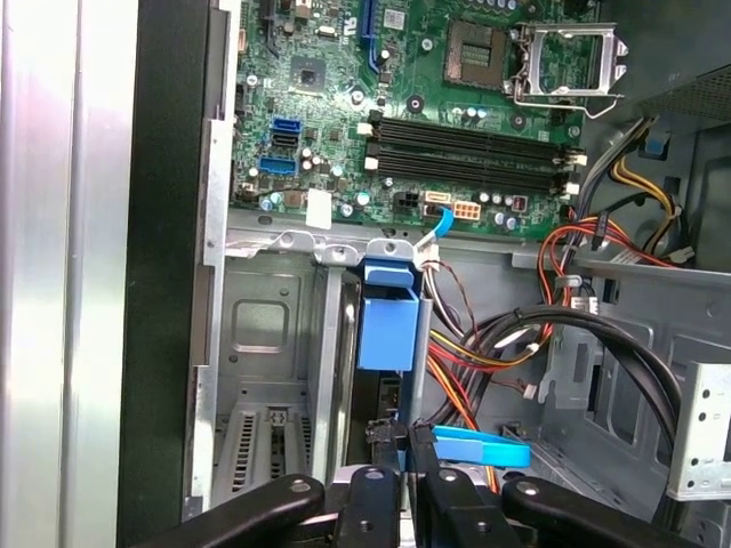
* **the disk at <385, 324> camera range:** 0.166 m
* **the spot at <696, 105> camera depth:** 0.289 m
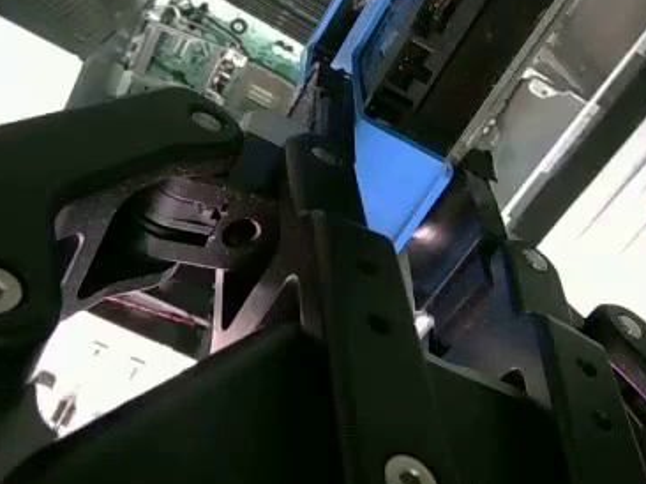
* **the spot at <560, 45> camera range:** 0.469 m
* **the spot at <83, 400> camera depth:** 0.682 m
